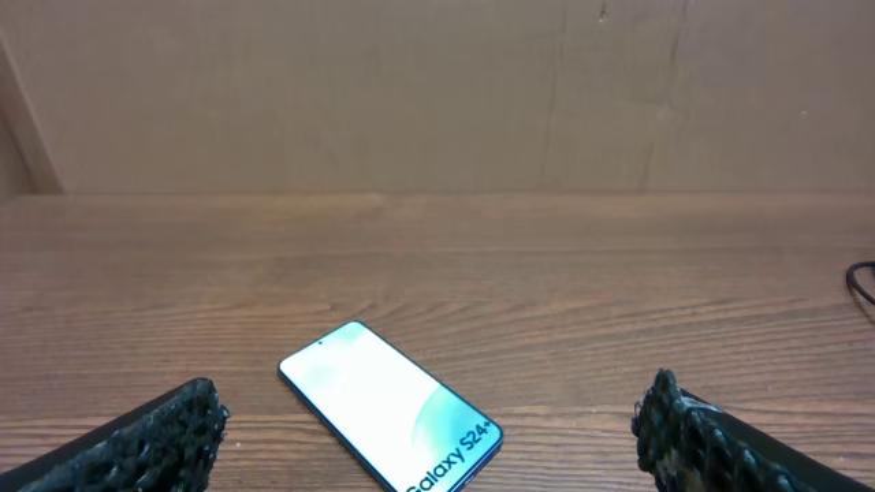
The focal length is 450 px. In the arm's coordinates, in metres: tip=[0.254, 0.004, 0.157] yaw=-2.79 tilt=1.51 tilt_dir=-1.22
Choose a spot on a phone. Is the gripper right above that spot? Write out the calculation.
Phone: pixel (417, 435)
Going straight down, the gripper lands: below the picture
Error right in the picture ≈ -0.009 m
Error up in the picture ≈ 0.112 m
Picture right, in the arm's axes = (cos(yaw), sin(yaw)) = (cos(-2.79), sin(-2.79)) = (-0.939, -0.344)
Picture up, in the arm's axes = (-sin(yaw), cos(yaw)) = (0.344, -0.939)
Move = error right × picture right + error up × picture up = -0.009 × (-0.939, -0.344) + 0.112 × (0.344, -0.939) = (0.047, -0.102) m
Target = tip + move = (0.254, 0.004) + (0.047, -0.102) = (0.301, -0.098) m
Distance to move = √(0.047² + (-0.102)²) = 0.112 m
Lined up (within 0.02 m)? 0.112 ≥ 0.02, so no
